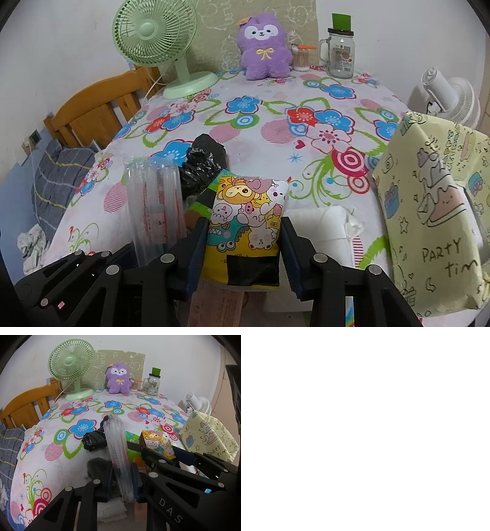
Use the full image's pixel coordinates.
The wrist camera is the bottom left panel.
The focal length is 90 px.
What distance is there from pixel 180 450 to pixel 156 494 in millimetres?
99

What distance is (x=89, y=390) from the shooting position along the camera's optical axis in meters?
0.47

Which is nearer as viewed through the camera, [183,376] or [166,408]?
[166,408]

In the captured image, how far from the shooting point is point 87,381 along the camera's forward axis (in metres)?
0.51

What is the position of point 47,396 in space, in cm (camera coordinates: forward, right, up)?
(46.5, -54.2, 32.4)

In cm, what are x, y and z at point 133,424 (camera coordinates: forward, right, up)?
(27.6, 3.6, 4.8)

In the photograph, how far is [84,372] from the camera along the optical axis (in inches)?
12.42

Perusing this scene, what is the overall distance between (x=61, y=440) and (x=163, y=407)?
44.6 centimetres

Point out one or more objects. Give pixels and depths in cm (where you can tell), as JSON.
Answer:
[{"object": "cartoon pack", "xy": [156, 442], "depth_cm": 13.5}, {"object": "green box", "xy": [133, 444]}, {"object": "flowery tablecloth", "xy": [84, 406], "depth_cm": 35.1}]

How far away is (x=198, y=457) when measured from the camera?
0.311 feet

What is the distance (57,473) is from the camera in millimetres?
147

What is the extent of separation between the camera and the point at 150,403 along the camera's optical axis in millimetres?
414

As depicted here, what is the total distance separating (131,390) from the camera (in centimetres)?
54.5

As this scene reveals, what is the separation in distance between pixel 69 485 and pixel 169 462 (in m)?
0.17

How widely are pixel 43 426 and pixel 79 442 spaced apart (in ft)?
0.62

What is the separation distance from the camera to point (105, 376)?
51.0 centimetres

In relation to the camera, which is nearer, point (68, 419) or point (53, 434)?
point (53, 434)

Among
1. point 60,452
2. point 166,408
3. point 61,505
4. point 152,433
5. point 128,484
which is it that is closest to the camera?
point 61,505
